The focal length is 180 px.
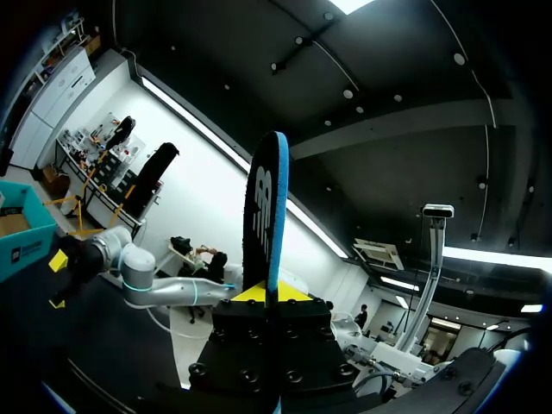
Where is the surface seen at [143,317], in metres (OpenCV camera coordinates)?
(-0.597, 0.484, 0.564)

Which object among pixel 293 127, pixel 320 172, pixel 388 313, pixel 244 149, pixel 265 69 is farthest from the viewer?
pixel 388 313

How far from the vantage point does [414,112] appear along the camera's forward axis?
1087 mm

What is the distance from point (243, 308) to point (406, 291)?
234.96 inches

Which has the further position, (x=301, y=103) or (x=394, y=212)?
(x=394, y=212)

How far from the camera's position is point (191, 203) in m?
2.85

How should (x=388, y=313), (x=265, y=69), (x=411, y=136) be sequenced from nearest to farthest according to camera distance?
(x=411, y=136) → (x=265, y=69) → (x=388, y=313)

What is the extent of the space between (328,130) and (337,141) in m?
0.18

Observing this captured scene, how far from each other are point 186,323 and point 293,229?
2762 millimetres

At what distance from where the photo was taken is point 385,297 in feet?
14.94

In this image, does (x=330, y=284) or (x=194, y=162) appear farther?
(x=330, y=284)

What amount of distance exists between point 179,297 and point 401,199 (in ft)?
10.58

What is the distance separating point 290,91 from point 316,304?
2656 millimetres

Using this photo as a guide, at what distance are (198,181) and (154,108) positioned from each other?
5.588ft

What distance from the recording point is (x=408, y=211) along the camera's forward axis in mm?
2604

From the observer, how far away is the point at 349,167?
279.7 centimetres

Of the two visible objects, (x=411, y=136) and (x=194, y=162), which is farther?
(x=194, y=162)

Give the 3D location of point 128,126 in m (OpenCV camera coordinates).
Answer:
(-1.980, -1.155, 1.663)

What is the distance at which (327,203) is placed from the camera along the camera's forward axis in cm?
384.3

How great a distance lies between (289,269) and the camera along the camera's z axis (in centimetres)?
384.8

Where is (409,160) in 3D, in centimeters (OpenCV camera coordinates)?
(178.9, -67.4, 186.7)

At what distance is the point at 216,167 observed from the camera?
3.09 meters

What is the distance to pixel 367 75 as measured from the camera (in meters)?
1.33
